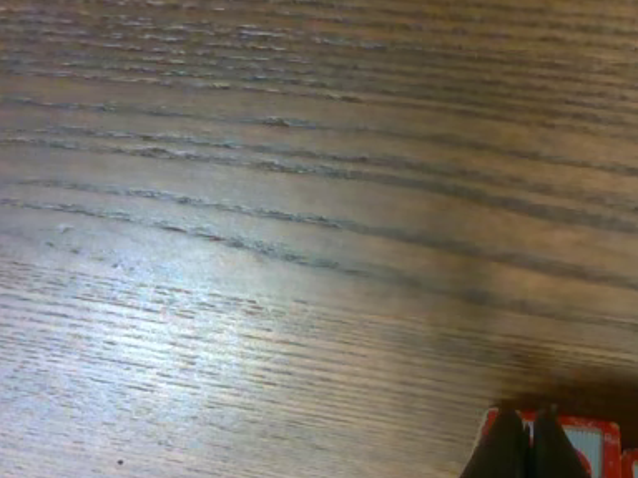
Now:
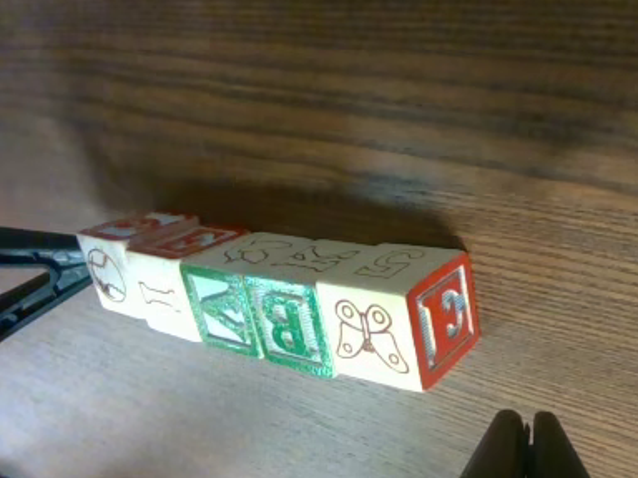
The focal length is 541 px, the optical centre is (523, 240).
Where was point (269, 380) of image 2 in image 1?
out of view
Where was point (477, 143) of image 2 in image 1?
out of view
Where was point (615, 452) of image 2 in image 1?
out of view
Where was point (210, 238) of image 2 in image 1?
out of view
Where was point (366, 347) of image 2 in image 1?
out of view
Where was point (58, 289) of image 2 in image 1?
out of view
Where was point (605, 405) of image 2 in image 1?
out of view
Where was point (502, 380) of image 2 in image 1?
out of view
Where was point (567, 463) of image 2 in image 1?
on the gripper
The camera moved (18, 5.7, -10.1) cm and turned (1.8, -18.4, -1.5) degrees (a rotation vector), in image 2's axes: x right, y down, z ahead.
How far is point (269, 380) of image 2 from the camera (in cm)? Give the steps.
Same point in image 1: out of view, so can't triangulate
Depth ≈ 22.4 cm
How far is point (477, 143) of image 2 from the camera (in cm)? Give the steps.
Same point in image 1: out of view, so can't triangulate
Depth ≈ 14.3 cm
